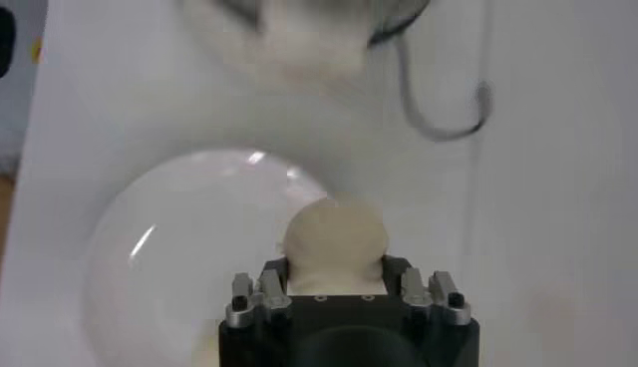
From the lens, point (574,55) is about nineteen inches away.
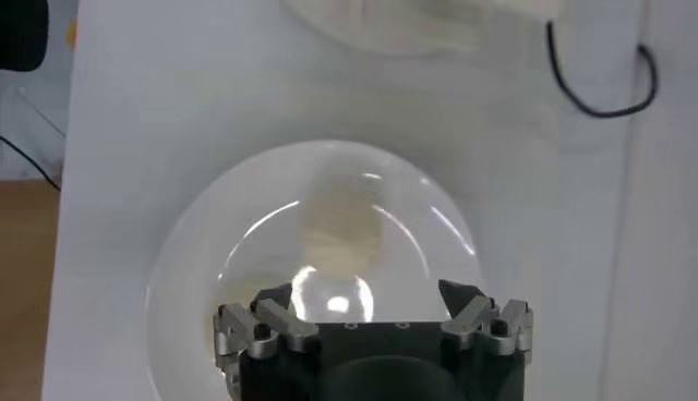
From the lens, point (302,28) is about thirteen inches away.
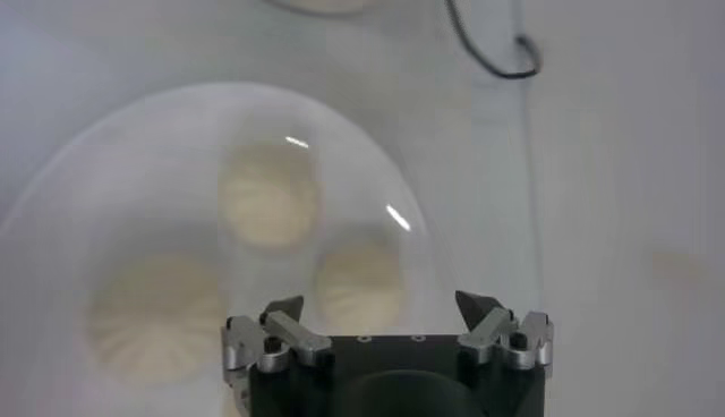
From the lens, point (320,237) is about twelve inches away.
